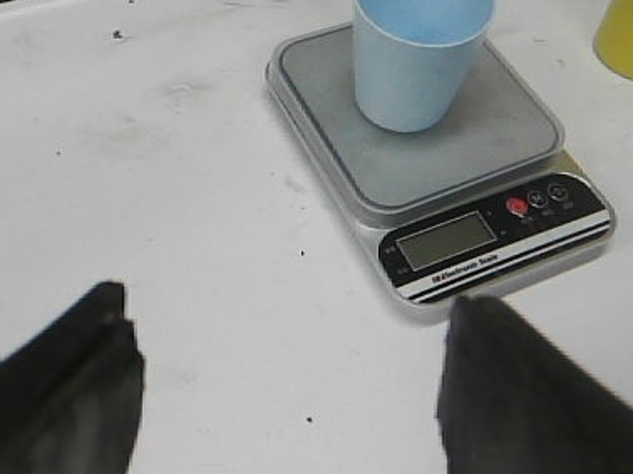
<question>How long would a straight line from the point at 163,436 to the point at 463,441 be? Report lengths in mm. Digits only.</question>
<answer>317</answer>
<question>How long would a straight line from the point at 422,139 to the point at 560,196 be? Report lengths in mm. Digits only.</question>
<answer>87</answer>
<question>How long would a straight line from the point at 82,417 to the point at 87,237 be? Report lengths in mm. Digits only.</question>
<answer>387</answer>
